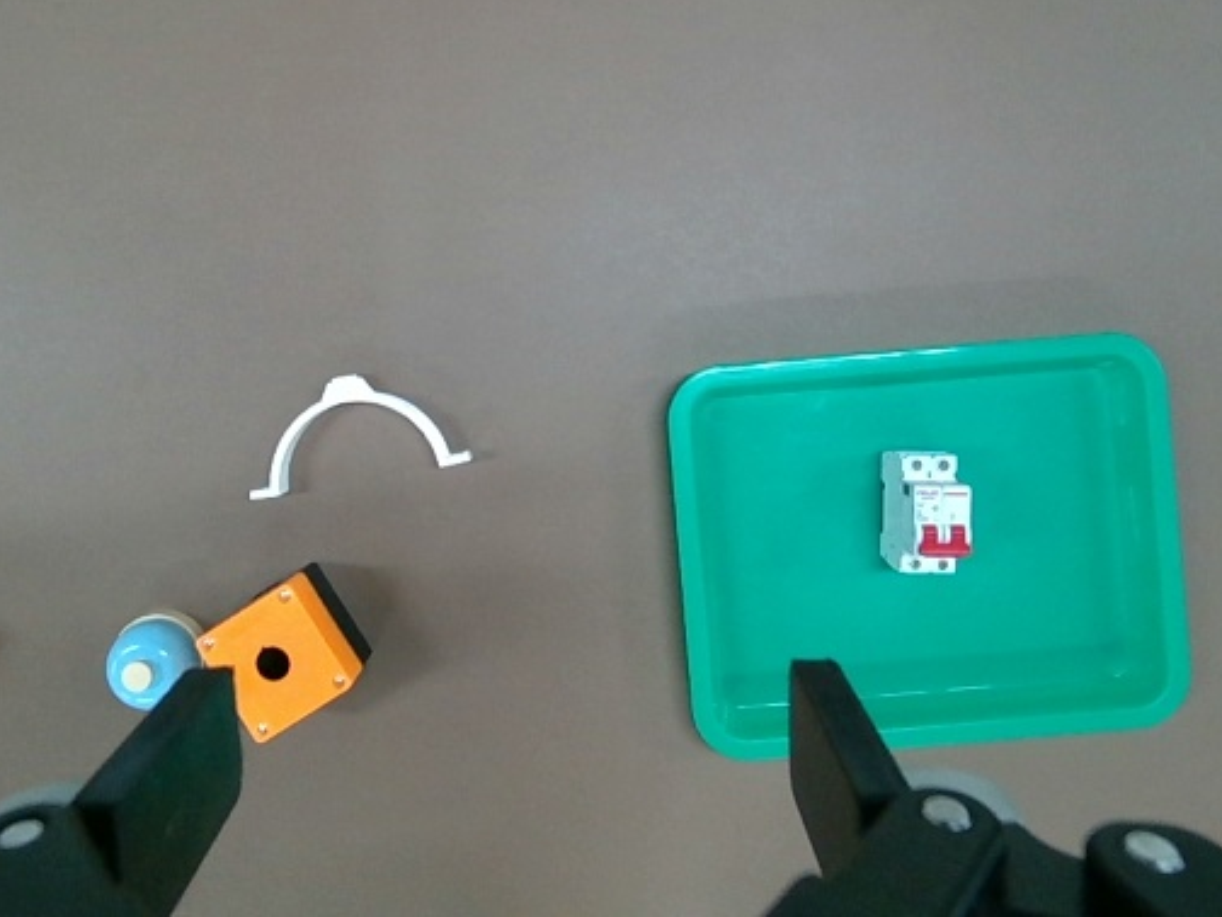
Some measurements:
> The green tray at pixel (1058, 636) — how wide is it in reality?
About 33 centimeters, judging by the image.
